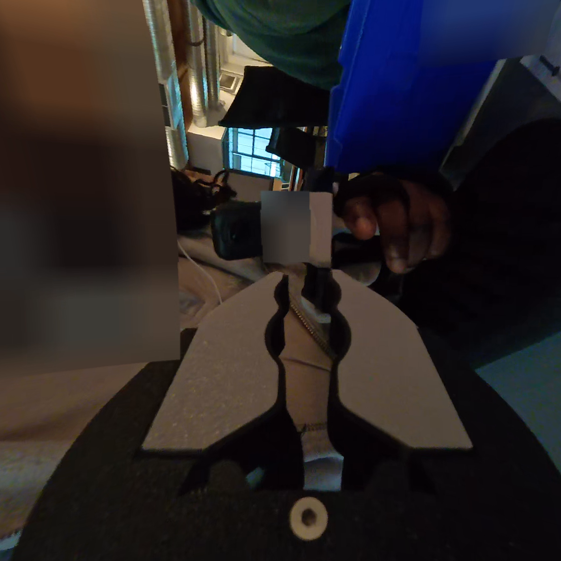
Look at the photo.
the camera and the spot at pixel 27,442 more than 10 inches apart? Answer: no
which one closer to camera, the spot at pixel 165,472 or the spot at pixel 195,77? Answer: the spot at pixel 165,472
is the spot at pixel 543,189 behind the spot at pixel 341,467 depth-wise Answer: no
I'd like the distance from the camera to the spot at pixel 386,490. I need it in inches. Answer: 2.0 inches
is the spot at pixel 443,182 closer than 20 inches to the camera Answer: yes
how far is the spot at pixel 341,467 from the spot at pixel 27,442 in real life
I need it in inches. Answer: 7.6 inches
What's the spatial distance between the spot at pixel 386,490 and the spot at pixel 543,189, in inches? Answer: 6.8 inches
